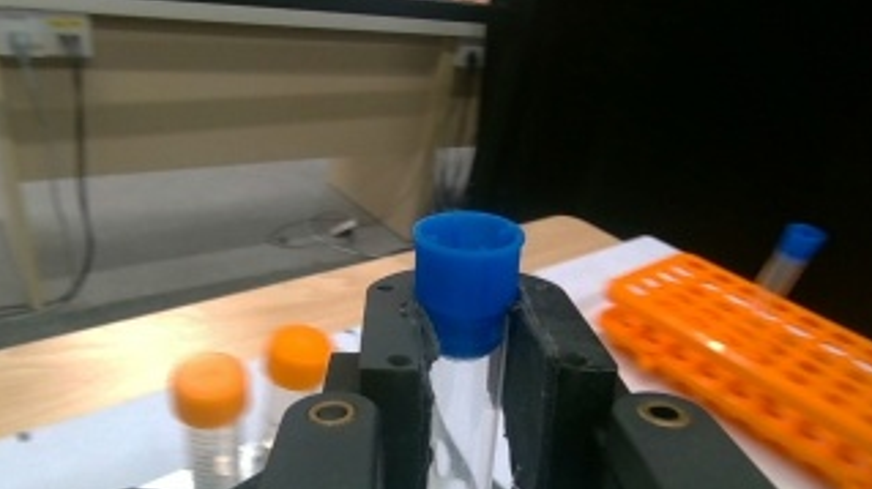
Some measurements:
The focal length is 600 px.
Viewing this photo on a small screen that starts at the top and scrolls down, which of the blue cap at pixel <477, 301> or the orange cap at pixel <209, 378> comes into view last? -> The orange cap
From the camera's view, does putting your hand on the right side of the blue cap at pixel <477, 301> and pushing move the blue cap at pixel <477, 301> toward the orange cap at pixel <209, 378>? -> Yes
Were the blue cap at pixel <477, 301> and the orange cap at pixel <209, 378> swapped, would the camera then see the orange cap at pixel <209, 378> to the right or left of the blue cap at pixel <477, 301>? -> Right
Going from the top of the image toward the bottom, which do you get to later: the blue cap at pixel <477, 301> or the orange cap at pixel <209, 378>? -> The orange cap
